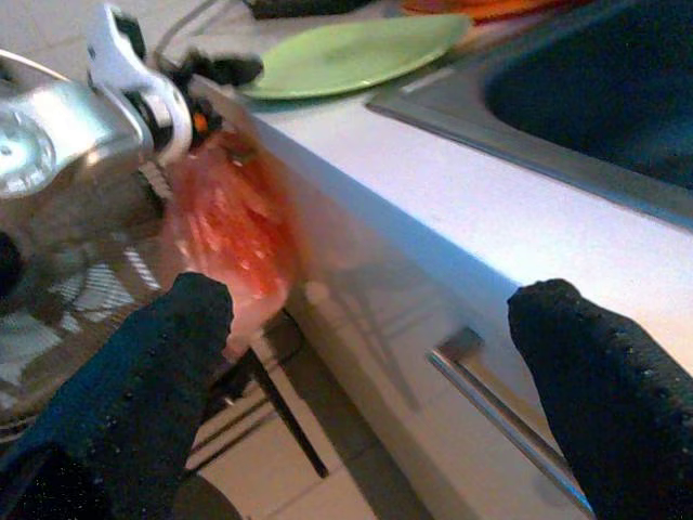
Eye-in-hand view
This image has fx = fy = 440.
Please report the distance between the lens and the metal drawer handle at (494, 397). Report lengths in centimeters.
roughly 23.0 cm
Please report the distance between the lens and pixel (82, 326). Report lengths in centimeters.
roughly 58.6 cm
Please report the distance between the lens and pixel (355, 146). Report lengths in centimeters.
roughly 31.1 cm
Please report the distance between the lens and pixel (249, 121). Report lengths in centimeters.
roughly 42.6 cm
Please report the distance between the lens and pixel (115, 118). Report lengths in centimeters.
roughly 27.8 cm
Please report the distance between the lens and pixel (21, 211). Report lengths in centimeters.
roughly 24.9 cm
